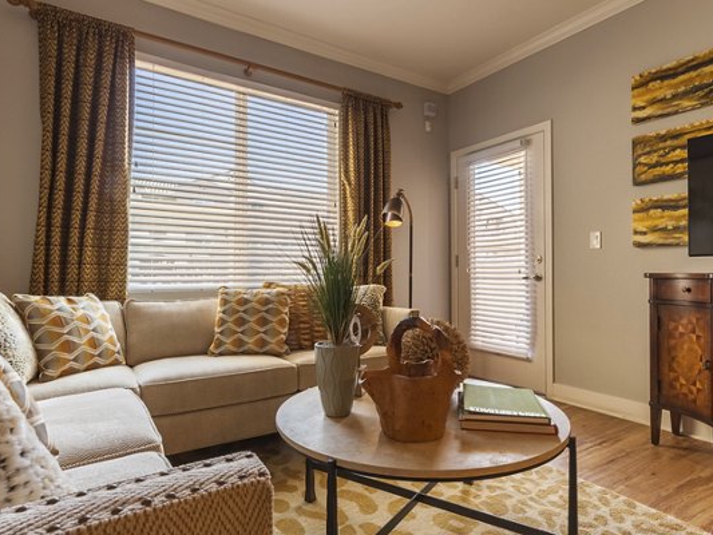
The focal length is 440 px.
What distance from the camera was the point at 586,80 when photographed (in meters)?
3.03

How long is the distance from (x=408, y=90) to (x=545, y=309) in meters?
2.25

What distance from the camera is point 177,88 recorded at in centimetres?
297

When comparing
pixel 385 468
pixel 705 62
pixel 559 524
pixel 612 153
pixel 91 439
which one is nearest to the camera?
pixel 385 468

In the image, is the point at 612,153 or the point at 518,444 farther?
the point at 612,153

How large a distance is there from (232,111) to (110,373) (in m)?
1.97

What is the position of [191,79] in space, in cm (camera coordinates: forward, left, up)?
(302, 112, 128)

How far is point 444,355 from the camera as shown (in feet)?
4.02

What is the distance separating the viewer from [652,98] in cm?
265

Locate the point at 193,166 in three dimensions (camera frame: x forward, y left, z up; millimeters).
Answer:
(3015, 1106, 685)

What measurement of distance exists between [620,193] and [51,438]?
3.15 m

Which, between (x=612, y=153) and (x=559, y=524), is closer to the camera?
(x=559, y=524)

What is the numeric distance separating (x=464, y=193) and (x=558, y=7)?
156 centimetres

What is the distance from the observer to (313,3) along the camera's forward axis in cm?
293

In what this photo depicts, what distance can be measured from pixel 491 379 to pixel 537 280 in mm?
969

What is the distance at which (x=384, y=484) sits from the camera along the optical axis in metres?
1.35

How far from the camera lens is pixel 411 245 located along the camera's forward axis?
3.60m

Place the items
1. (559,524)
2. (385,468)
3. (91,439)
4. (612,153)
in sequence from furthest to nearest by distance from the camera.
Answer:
1. (612,153)
2. (559,524)
3. (91,439)
4. (385,468)

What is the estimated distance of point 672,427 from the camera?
8.09 feet

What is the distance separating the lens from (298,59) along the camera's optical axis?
11.2 feet

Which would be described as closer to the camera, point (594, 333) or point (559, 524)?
point (559, 524)

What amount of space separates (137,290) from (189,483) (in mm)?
2503

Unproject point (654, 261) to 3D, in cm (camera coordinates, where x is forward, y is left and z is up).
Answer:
(263, -180, 4)
